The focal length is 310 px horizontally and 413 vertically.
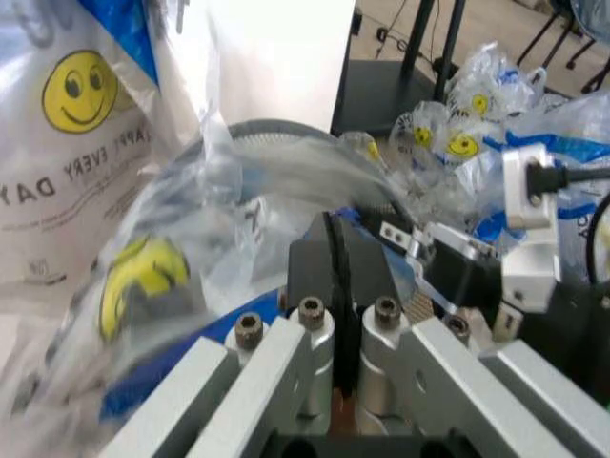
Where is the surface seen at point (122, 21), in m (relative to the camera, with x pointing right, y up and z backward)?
(-0.184, 0.157, -0.309)

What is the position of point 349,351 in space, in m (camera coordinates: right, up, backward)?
(0.014, -0.029, -0.097)

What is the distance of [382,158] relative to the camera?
107.7cm

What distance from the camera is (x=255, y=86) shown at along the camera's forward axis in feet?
1.79

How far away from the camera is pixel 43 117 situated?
0.28 meters

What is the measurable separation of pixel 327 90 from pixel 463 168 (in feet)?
1.31

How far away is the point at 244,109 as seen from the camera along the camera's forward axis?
0.55 meters

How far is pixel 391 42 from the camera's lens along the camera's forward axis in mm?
1862

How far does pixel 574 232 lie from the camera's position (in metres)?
0.79

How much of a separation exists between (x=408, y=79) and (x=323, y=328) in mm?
1497

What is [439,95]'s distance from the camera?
4.220 feet

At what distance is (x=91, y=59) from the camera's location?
1.020ft

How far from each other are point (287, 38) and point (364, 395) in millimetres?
545

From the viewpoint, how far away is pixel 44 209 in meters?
0.29

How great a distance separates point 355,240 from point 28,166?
0.31 metres

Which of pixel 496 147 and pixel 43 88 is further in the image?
pixel 496 147

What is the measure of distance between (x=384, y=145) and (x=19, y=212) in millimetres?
1035

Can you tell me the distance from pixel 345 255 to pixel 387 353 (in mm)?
35

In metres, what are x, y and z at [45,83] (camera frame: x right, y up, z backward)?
(-0.232, 0.097, -0.273)

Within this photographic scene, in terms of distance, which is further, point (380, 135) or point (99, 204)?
point (380, 135)

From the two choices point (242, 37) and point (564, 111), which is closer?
point (242, 37)

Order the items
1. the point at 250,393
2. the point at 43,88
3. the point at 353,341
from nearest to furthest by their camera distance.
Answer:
the point at 250,393 < the point at 353,341 < the point at 43,88

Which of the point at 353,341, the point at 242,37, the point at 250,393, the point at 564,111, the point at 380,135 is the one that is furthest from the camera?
the point at 380,135
